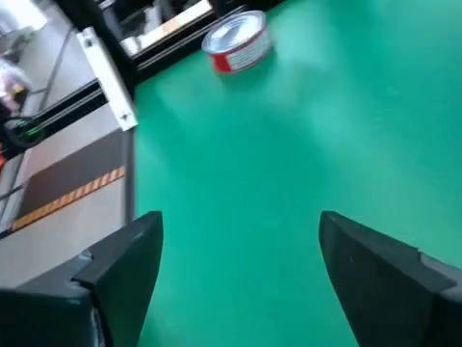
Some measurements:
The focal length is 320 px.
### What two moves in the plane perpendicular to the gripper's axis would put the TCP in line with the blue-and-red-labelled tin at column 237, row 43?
The gripper should go 0.6 in right and 2.7 in up.

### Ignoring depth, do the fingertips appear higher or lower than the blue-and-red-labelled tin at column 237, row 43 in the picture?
The fingertips are lower in the picture.

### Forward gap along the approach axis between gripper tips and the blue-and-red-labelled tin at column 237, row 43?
12.8 in ahead.

